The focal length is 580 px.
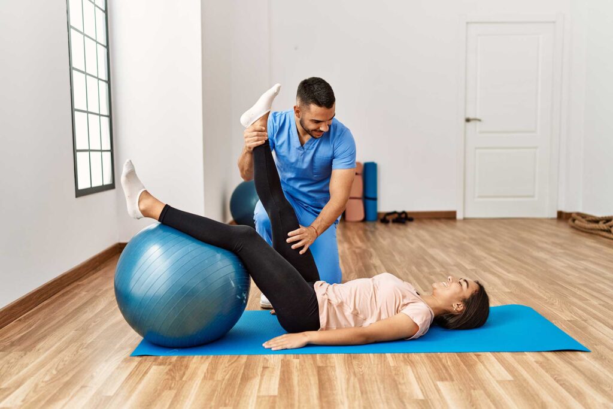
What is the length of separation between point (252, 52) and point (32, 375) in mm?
4712

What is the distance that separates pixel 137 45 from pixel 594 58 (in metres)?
4.38

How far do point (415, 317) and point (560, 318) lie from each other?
2.90ft

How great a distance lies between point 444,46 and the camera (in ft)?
20.3

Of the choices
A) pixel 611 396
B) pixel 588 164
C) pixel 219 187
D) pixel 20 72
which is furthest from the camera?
pixel 588 164

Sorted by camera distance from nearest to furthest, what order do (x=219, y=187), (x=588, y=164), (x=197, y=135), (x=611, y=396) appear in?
(x=611, y=396), (x=197, y=135), (x=219, y=187), (x=588, y=164)

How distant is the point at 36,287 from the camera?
9.40 ft

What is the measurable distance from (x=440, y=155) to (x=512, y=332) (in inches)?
163

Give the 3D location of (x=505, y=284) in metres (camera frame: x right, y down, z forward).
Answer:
(1.13, 0.45, 3.26)

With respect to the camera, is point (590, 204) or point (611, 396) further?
point (590, 204)

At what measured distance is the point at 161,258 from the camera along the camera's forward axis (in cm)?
201

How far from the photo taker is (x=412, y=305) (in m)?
2.12

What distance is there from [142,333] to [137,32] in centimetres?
265

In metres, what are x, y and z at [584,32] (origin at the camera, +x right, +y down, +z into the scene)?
(2.85, -1.77, 5.90)

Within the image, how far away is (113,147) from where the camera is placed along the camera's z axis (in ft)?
13.5

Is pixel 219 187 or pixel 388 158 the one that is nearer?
pixel 219 187

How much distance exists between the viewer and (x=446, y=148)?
247 inches

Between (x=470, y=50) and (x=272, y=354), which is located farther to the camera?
(x=470, y=50)

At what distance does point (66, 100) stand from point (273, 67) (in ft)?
10.8

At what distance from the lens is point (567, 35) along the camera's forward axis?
6117 mm

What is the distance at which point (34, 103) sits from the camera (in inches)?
113

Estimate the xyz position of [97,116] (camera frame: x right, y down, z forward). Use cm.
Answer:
(-140, -59, 386)

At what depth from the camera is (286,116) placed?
2.86 metres
